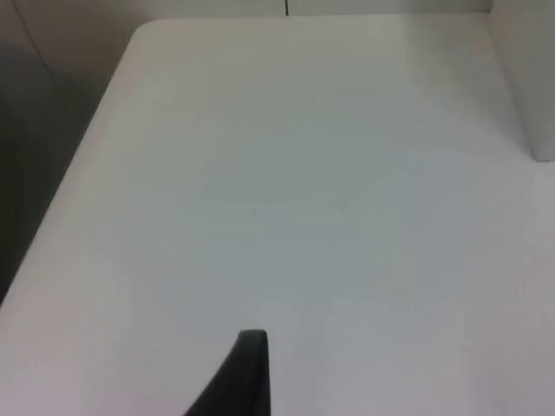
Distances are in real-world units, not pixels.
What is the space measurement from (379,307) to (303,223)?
0.363 ft

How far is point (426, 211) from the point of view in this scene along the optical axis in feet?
1.645

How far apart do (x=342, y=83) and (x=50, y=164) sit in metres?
0.654

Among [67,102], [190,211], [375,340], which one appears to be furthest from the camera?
[67,102]

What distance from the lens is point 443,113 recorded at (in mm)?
587

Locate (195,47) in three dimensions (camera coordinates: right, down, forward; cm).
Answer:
(-11.2, -22.4, 70.4)

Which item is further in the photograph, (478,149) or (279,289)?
(478,149)

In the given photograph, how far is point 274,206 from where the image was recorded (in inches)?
20.33

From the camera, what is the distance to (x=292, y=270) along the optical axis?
467mm

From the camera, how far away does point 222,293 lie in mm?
457

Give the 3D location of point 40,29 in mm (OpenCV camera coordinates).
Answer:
(-358, -280, 799)

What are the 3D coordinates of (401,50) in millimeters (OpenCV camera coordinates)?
(150, -209, 669)

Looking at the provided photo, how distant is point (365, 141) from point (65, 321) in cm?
34.0

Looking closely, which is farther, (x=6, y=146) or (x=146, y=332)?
(x=6, y=146)

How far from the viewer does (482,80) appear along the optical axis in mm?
621

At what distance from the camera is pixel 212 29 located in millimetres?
730

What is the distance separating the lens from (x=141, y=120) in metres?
0.614

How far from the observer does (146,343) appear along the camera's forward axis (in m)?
0.430

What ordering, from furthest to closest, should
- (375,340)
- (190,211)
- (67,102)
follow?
(67,102), (190,211), (375,340)

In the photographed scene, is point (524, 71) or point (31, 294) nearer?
point (31, 294)

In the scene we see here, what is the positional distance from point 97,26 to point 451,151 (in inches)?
21.33

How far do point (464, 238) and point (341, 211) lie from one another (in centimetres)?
11.3

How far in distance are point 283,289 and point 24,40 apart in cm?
62.6
